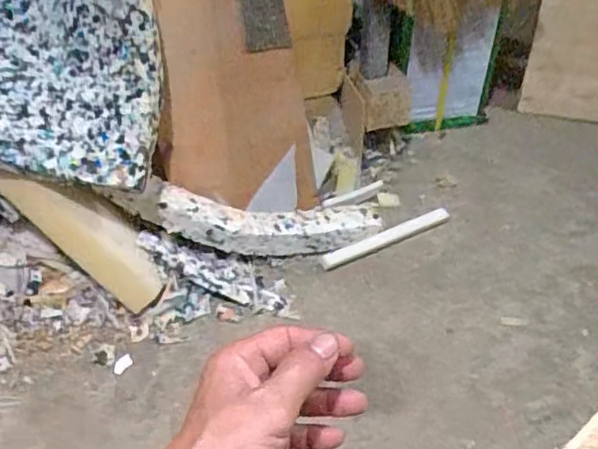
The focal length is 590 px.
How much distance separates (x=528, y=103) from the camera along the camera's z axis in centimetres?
136.6

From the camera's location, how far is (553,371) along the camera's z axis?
851 mm

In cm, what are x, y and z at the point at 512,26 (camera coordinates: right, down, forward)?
(44.2, -41.1, 125.0)

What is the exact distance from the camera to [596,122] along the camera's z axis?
1.349 m

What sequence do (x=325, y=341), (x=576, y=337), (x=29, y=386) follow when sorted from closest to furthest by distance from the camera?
(x=325, y=341) → (x=29, y=386) → (x=576, y=337)

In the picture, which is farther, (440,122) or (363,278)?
(440,122)

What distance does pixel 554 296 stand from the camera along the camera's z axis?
952mm

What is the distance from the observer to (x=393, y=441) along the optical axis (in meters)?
0.762

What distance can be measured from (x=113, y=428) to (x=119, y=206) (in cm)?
32.4

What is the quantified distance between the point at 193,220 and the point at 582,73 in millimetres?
936

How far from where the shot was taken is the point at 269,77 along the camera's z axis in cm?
97.3

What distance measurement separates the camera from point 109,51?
2.680ft

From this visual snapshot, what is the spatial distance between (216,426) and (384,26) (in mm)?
948

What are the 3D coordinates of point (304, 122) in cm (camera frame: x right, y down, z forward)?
(0.9, -17.8, 102.7)

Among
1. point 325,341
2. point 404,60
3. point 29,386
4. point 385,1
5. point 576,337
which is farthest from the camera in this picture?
point 404,60

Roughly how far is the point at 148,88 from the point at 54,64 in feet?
0.528

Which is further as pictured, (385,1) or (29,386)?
(385,1)

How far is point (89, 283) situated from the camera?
886 mm

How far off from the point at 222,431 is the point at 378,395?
545mm

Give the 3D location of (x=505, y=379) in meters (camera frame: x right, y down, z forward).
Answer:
(0.288, 0.215, 0.839)

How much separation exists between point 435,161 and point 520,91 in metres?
0.322

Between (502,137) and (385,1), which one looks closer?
(385,1)

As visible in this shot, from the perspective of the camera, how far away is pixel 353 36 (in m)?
1.172
